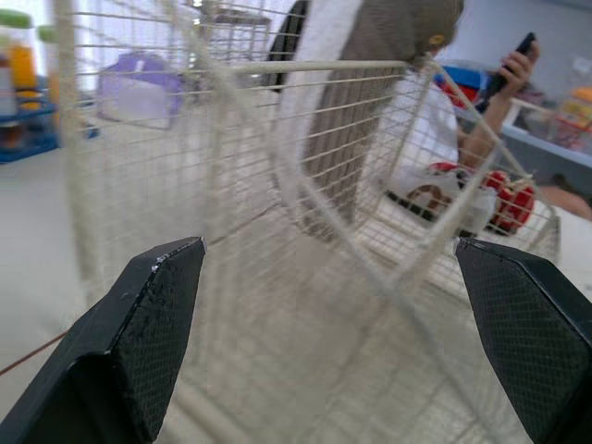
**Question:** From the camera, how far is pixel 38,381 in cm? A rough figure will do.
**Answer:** Roughly 5 cm

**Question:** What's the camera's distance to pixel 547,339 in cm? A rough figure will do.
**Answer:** Roughly 6 cm

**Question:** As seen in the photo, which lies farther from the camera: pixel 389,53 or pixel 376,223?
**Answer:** Pixel 376,223

